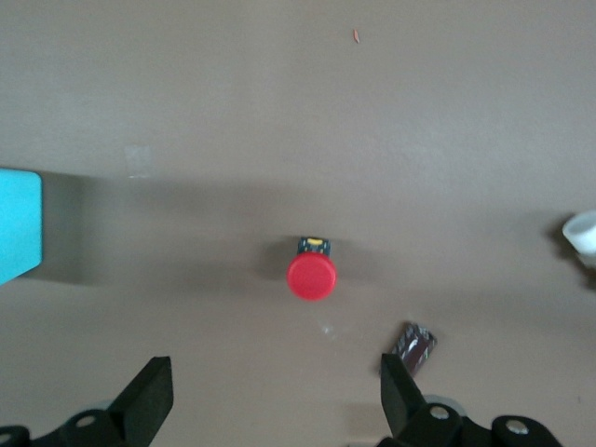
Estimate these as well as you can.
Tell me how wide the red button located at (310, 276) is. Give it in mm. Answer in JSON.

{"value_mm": 38}

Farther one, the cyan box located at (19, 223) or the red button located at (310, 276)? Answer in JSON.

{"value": "cyan box"}

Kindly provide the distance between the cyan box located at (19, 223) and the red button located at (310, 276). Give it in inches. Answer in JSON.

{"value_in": 10.5}

